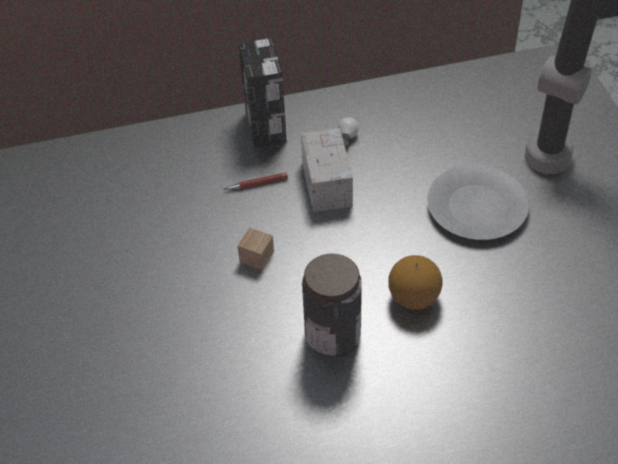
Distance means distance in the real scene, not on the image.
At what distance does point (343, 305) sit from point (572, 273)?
16.29 inches

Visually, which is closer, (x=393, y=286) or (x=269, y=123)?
(x=393, y=286)

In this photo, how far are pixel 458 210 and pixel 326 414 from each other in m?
0.441

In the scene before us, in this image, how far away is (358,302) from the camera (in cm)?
144.4

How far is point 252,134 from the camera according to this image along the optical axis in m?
1.788

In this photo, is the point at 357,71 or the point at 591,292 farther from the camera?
the point at 357,71

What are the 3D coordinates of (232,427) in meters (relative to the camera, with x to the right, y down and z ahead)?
(-0.109, 0.279, 1.440)

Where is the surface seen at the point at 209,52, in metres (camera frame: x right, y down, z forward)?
(-0.207, -0.373, 2.101)

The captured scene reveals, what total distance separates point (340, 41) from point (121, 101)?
48.4 cm

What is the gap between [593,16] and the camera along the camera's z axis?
1.530m

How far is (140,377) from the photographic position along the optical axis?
149.9 centimetres

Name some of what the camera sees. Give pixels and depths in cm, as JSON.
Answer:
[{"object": "plate", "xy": [478, 202], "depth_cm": 169.7}, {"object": "box", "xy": [263, 92], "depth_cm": 170.6}]

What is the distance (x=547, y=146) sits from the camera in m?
1.710

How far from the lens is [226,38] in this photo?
208.3cm

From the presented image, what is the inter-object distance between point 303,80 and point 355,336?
0.876 m

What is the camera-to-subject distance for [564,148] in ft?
5.671

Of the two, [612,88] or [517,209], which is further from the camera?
[612,88]

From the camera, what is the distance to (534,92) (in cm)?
187.4
